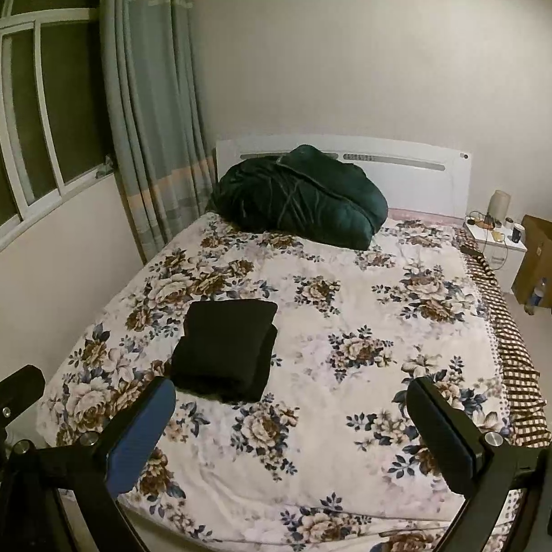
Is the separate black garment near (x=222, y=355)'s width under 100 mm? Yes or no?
No.
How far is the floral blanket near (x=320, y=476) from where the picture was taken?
About 600 mm.
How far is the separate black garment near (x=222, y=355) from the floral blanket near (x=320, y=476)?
About 423 mm.
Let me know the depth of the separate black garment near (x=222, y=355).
About 777 mm.
